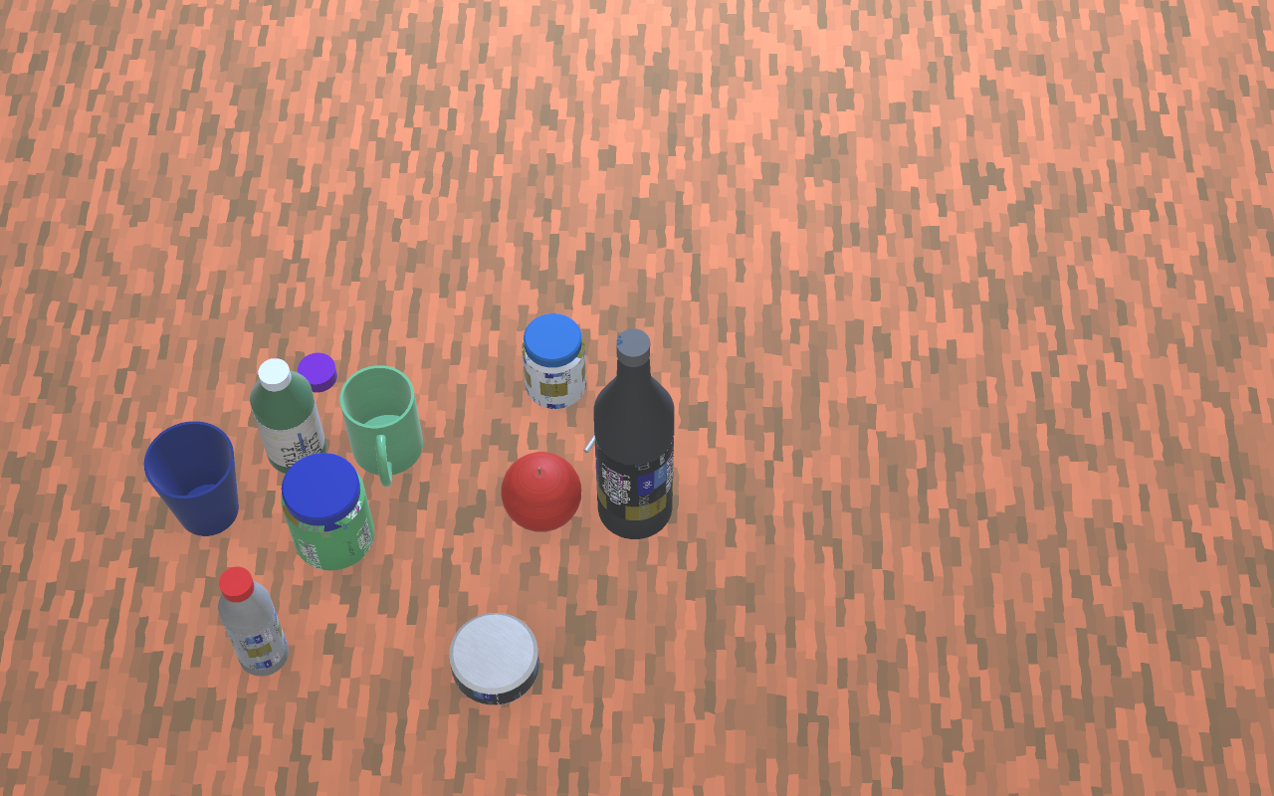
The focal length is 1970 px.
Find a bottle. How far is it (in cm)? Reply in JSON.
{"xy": [286, 415], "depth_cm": 193.8}
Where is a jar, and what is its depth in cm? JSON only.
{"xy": [553, 361], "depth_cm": 199.0}
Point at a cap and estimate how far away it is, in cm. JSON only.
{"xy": [318, 371], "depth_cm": 207.5}
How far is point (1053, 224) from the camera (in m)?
2.194
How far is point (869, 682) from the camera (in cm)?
190.3
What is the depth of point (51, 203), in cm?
221.5
